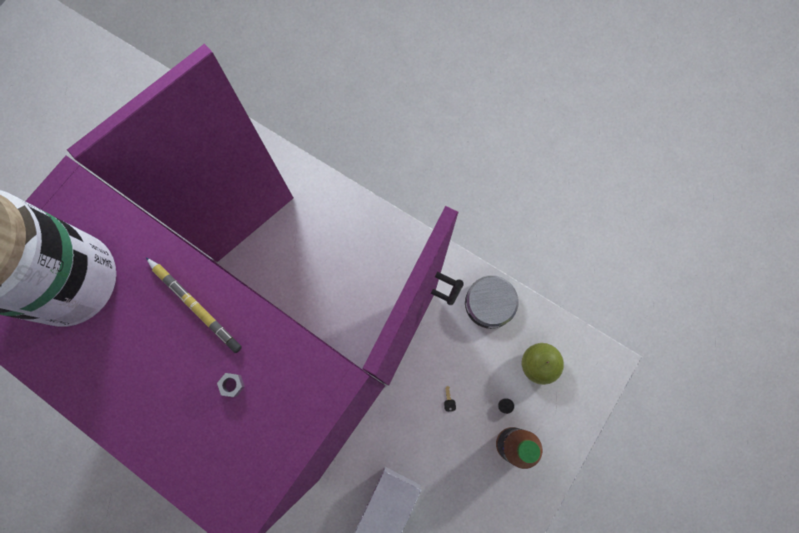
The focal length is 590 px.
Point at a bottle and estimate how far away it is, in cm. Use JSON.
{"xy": [519, 447], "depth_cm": 82.2}
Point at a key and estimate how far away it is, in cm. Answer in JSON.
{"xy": [449, 401], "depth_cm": 96.0}
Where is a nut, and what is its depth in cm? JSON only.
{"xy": [224, 381], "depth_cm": 52.0}
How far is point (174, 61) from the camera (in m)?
2.11
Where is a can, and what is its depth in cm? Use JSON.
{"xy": [491, 301], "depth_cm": 96.3}
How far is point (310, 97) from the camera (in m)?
2.07
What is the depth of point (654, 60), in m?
2.09
